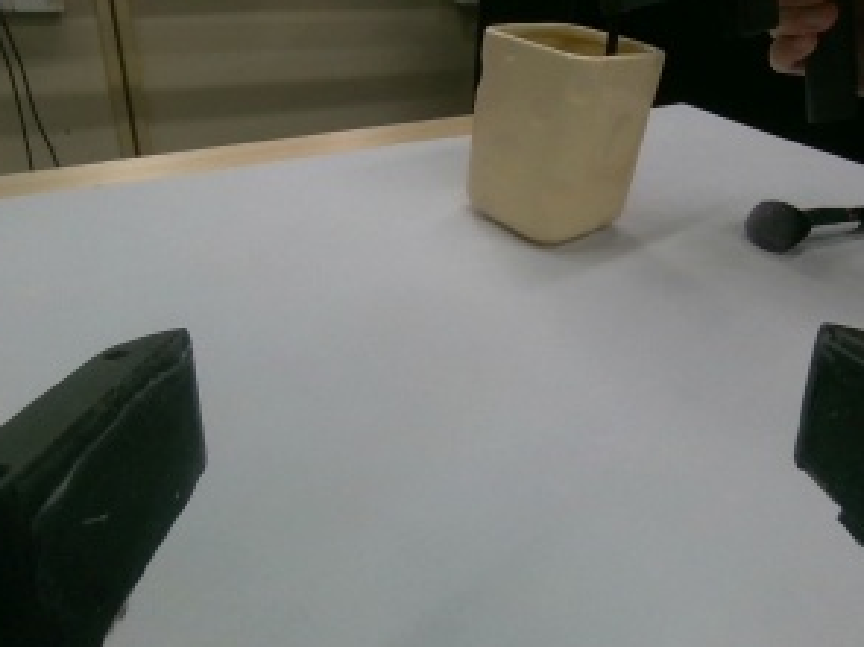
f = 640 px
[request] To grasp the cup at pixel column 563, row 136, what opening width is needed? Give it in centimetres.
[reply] About 9.6 centimeters
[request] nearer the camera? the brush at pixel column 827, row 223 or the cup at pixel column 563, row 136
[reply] The cup
